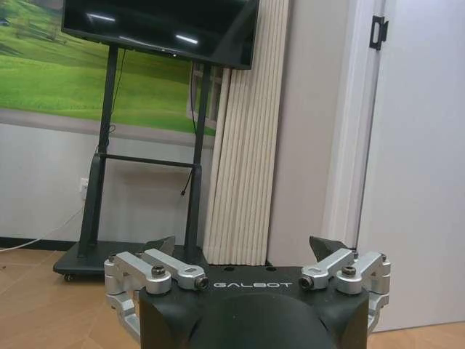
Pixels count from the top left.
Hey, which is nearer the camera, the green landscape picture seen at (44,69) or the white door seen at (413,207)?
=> the white door
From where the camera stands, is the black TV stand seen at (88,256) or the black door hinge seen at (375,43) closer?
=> the black door hinge
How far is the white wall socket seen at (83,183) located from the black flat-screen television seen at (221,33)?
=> 114 centimetres
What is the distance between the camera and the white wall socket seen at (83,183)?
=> 163 centimetres
